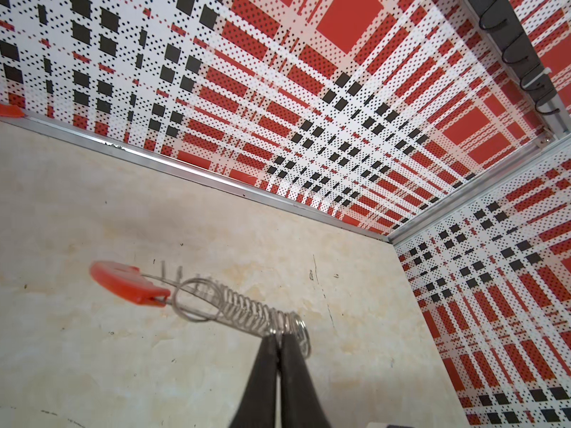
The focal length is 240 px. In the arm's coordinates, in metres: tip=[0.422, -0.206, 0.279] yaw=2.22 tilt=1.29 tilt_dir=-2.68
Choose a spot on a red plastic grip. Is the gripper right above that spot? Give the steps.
Red plastic grip: pixel (125, 277)
Spot straight below the gripper: (140, 421)
Error right in the image ~ -0.068 m
Error up in the image ~ 0.135 m
Image right, in the arm's axes = (cos(yaw), sin(yaw)) = (cos(2.22), sin(2.22)) = (-0.605, 0.797)
Image up, in the arm's axes = (-sin(yaw), cos(yaw)) = (-0.797, -0.605)
Move = error right * image right + error up * image up = -0.068 * (-0.605, 0.797) + 0.135 * (-0.797, -0.605) = (-0.066, -0.136) m
Goal = tip + move = (0.422, -0.206) + (-0.066, -0.136) = (0.356, -0.342) m
Distance to move = sqrt((-0.066)**2 + (-0.136)**2) = 0.151 m
Lined up (within 0.02 m)? 0.151 >= 0.02, so no
